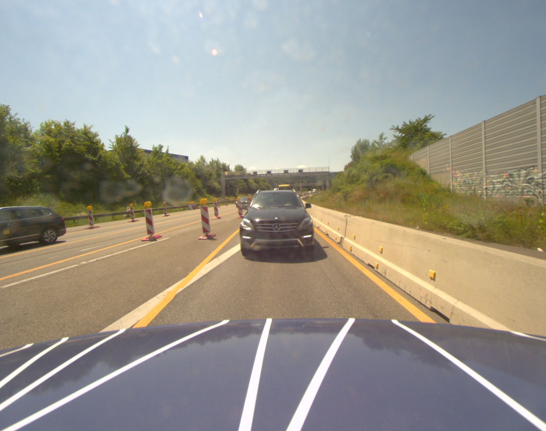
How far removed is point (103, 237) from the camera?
40.2 ft

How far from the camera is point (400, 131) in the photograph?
3663 cm

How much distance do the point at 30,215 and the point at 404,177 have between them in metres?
26.9

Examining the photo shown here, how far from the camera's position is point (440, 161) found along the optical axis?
2174cm

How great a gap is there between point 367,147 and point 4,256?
58366mm

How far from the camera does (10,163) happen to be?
22.8 meters

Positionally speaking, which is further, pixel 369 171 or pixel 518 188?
pixel 369 171

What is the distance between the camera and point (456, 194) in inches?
704

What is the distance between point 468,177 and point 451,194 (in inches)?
67.2

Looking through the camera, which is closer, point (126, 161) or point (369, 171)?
point (369, 171)

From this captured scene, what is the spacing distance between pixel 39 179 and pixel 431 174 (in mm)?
40053

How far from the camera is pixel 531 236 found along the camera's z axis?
681 cm

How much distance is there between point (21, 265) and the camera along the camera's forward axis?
23.7 feet

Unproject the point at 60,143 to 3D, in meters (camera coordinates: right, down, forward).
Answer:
(-24.48, -8.32, 27.14)

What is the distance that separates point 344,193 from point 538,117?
15.9m

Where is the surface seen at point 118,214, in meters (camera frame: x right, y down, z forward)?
(-15.64, -0.18, 24.51)

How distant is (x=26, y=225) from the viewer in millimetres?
9236

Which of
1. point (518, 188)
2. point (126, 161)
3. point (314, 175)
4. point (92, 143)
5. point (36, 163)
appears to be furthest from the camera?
point (314, 175)

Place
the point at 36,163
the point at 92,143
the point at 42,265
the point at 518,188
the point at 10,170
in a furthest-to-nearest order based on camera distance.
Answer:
the point at 92,143 → the point at 36,163 → the point at 10,170 → the point at 518,188 → the point at 42,265

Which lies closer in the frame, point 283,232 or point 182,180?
point 283,232

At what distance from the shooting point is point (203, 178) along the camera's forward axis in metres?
60.4

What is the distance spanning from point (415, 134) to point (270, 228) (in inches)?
1523

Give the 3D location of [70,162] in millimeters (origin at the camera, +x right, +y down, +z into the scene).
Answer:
(-23421, -6167, 27498)
